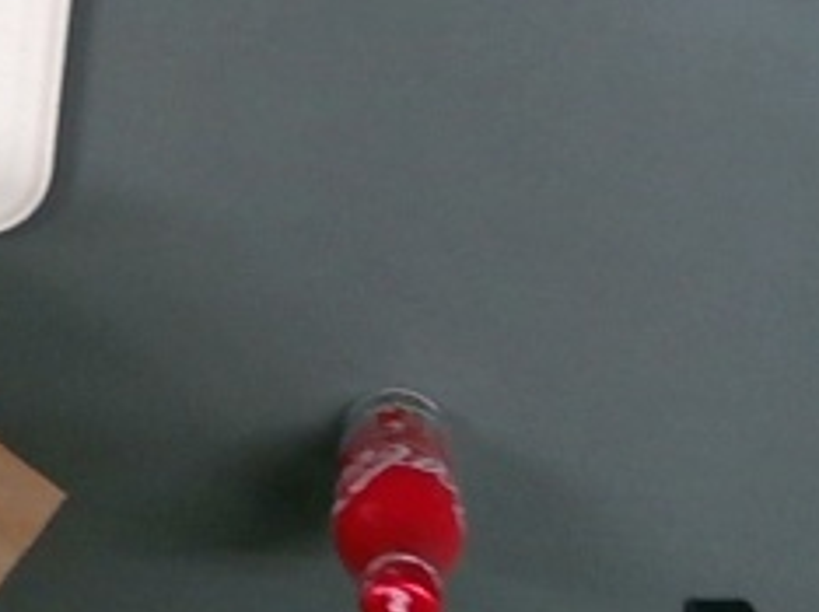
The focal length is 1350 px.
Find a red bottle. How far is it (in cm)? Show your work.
Position in the image: (397, 512)
Edge pixels: (334, 521), (463, 521)
Span in pixels = 463 − 334 = 129 px
Real span ≈ 5.0 cm
Depth = focal length × real span / span in pixels = 1350 × 5.0 / 129 = 52.3 cm
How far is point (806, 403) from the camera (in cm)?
64.4
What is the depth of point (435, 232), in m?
0.64
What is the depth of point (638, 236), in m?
0.64
